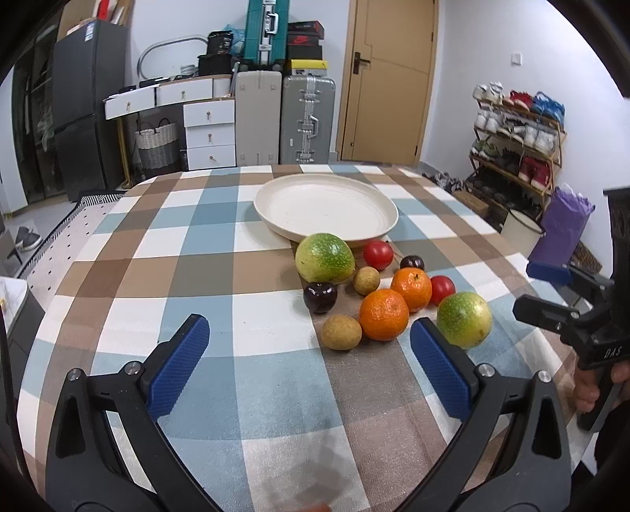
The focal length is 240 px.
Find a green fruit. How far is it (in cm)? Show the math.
Position in the image: (325, 258)
Endpoints: (295, 258), (354, 258)
Size in pixels = 354 - 295 = 59 px
Actual size ≈ 5.1 cm
Distance = focal length · actual size / size in pixels = 240 · 5.1 / 59 = 20.7 cm
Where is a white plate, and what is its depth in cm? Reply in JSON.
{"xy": [298, 206], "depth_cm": 34.9}
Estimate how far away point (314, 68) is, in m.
1.324
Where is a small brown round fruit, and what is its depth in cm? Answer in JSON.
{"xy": [342, 333], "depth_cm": 16.0}
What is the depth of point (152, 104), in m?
1.107
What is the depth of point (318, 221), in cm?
32.1
